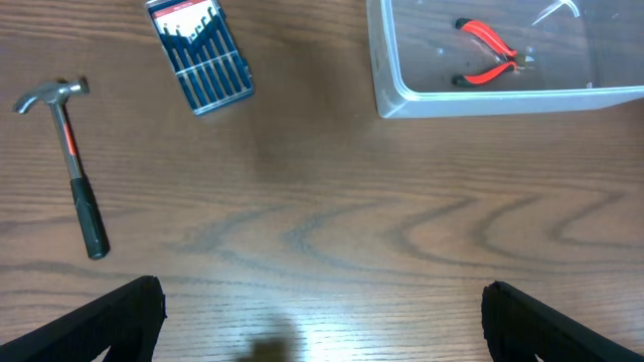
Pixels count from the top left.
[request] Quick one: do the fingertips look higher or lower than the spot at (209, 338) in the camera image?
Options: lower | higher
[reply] higher
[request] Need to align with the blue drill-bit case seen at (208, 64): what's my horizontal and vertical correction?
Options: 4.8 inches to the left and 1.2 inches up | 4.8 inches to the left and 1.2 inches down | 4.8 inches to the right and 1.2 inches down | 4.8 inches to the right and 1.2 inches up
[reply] 4.8 inches to the left and 1.2 inches up
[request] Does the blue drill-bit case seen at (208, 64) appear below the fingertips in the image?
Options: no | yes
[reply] no
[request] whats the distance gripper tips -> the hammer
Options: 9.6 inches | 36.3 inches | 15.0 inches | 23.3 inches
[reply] 15.0 inches
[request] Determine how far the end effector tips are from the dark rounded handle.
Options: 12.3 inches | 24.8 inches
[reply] 12.3 inches
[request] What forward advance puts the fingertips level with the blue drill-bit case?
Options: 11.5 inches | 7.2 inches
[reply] 11.5 inches
